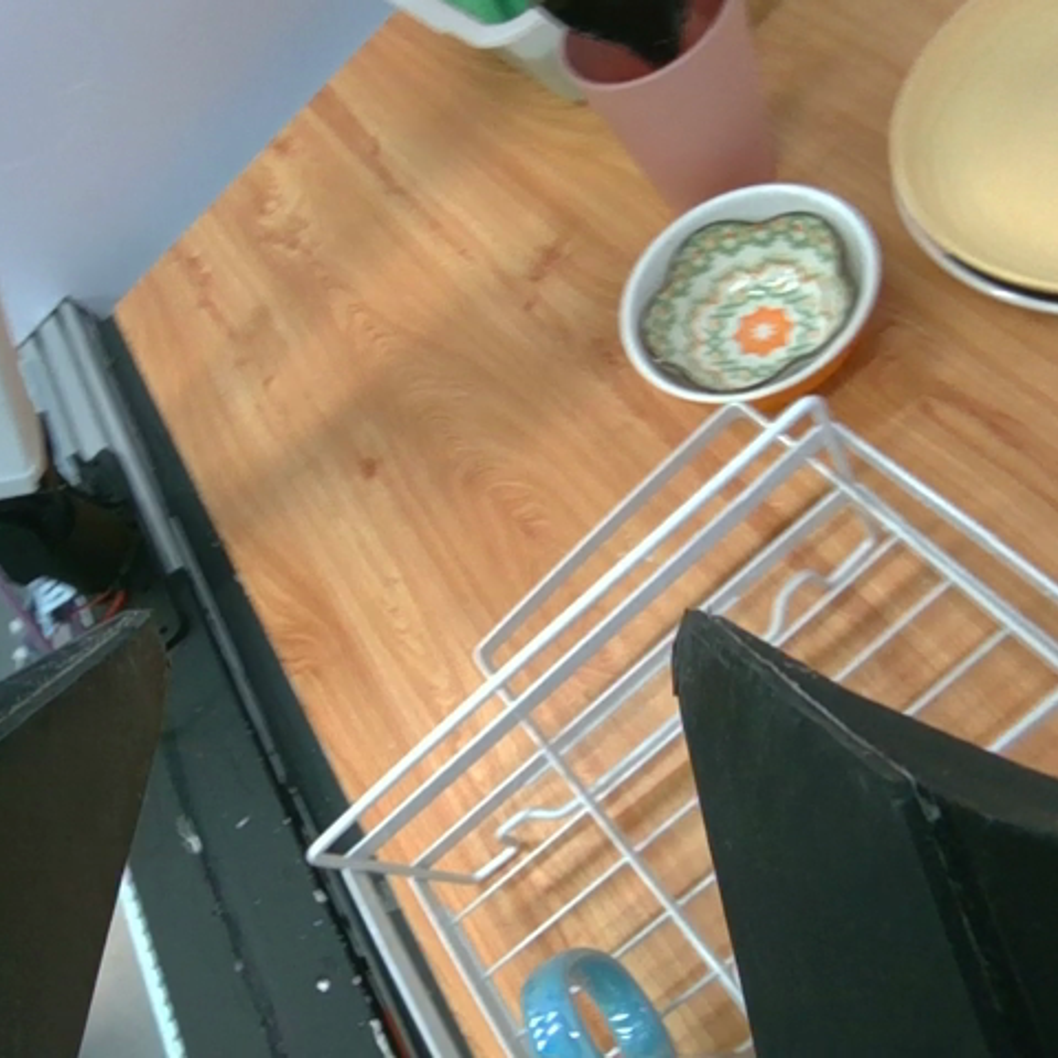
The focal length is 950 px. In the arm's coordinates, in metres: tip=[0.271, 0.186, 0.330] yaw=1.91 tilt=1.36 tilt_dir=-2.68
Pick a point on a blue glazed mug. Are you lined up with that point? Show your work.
Blue glazed mug: at (585, 970)
Where the gripper would land if it went straight down: (796, 851)
Error right in the image ≈ -0.060 m
Error up in the image ≈ -0.046 m
Image right, in the arm's axes = (cos(yaw), sin(yaw)) = (cos(1.91), sin(1.91)) = (-0.333, 0.943)
Image up, in the arm's axes = (-sin(yaw), cos(yaw)) = (-0.943, -0.333)
Move = error right · image right + error up · image up = -0.060 · (-0.333, 0.943) + (-0.046) · (-0.943, -0.333) = (0.063, -0.041) m
Goal = tip + move = (0.271, 0.186) + (0.063, -0.041) = (0.334, 0.145) m
Length of the move = √(0.063² + (-0.041)²) = 0.075 m
Lined up (within 0.02 m)? 0.075 ≥ 0.02, so no
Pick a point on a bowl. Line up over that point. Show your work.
Bowl: at (774, 208)
Where the gripper would land if it went straight down: (796, 851)
Error right in the image ≈ 0.048 m (measured parallel to the ground, though from here the point appears left of the landing spot)
Error up in the image ≈ 0.290 m
Image right, in the arm's axes = (cos(yaw), sin(yaw)) = (cos(1.91), sin(1.91)) = (-0.333, 0.943)
Image up, in the arm's axes = (-sin(yaw), cos(yaw)) = (-0.943, -0.333)
Move = error right · image right + error up · image up = 0.048 · (-0.333, 0.943) + 0.290 · (-0.943, -0.333) = (-0.289, -0.051) m
Goal = tip + move = (0.271, 0.186) + (-0.289, -0.051) = (-0.018, 0.135) m
Length of the move = √((-0.289)² + (-0.051)²) = 0.293 m
Lined up before moving (within 0.02 m)? 0.293 ≥ 0.02, so no
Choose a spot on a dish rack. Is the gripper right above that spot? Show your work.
Dish rack: at (532, 825)
Where the gripper would land if it went straight down: (796, 851)
Error right in the image ≈ -0.122 m
Error up in the image ≈ 0.020 m
Image right, in the arm's axes = (cos(yaw), sin(yaw)) = (cos(1.91), sin(1.91)) = (-0.333, 0.943)
Image up, in the arm's axes = (-sin(yaw), cos(yaw)) = (-0.943, -0.333)
Move = error right · image right + error up · image up = -0.122 · (-0.333, 0.943) + 0.020 · (-0.943, -0.333) = (0.022, -0.122) m
Goal = tip + move = (0.271, 0.186) + (0.022, -0.122) = (0.293, 0.064) m
Length of the move = √(0.022² + (-0.122)²) = 0.124 m
Lined up (within 0.02 m)? 0.124 ≥ 0.02, so no
